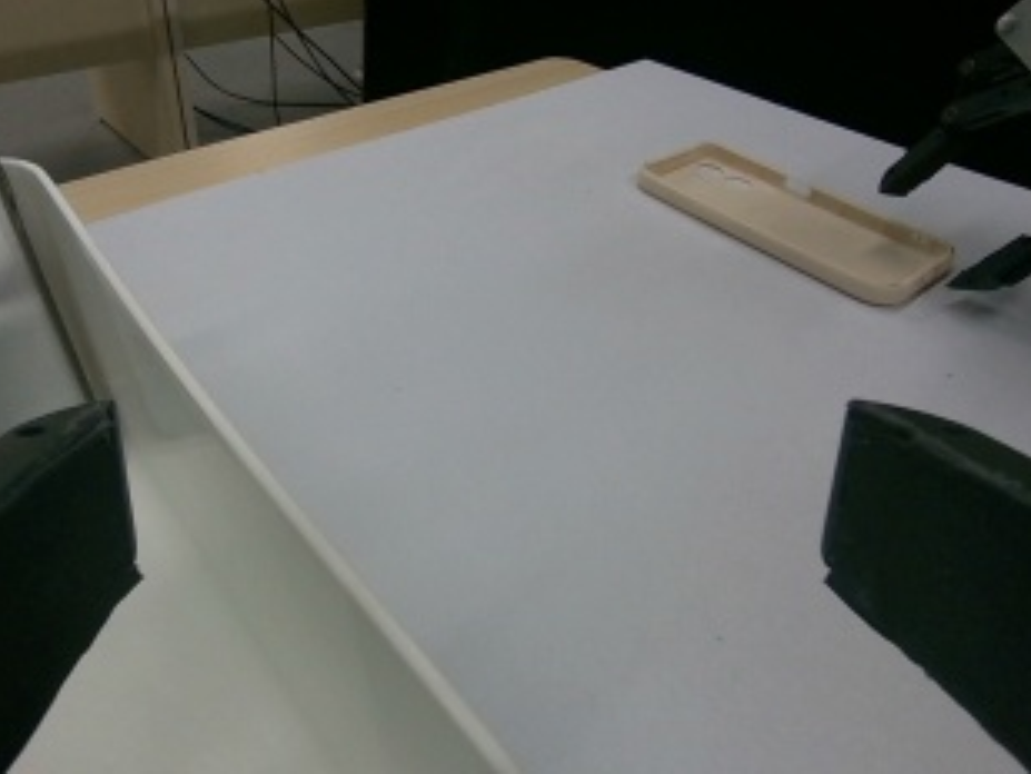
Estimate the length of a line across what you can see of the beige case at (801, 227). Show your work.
Physical size ≈ 17.0 cm
Endpoints: (652, 164), (931, 282)
Size in the image = √((931 - 652)² + (282 - 164)²) = 303 px
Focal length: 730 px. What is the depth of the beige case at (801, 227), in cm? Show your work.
Distance from the camera = focal length × physical size / size in the image = 730 × 17.0 / 303 = 41.0 cm
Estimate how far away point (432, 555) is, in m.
0.246
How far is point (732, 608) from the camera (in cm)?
23.8
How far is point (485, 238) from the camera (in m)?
0.404
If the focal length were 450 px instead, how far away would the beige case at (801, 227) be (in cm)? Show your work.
Distance from the camera = focal length × physical size / size in the image = 450 × 17.0 / 303 = 25.2 cm
